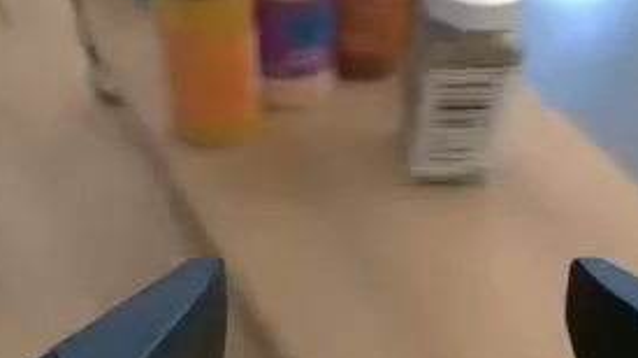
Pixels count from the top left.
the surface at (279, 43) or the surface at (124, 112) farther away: the surface at (124, 112)
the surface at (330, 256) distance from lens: 33.6 cm
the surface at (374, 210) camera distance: 35.4 cm
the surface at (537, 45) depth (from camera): 185.3 cm
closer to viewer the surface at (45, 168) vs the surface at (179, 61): the surface at (179, 61)
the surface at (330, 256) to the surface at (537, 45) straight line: 165.0 cm
